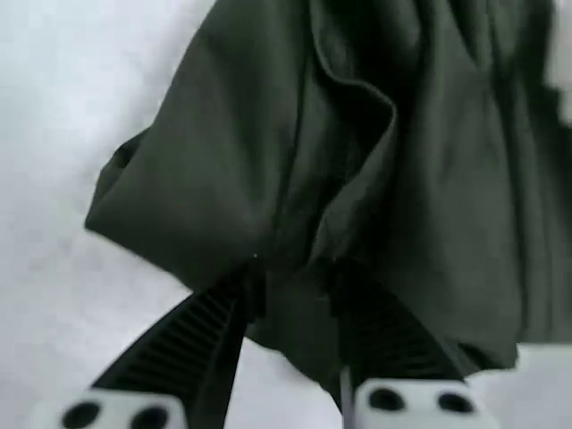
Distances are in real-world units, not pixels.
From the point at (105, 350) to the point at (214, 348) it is 12.2 cm.
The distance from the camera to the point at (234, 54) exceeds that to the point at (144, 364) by 4.4 cm.
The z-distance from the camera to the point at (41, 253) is 16.9 cm.
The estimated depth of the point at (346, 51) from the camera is 13.5 cm.
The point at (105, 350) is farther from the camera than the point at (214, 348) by 9.8 cm.
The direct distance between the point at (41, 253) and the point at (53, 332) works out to 4.2 cm.
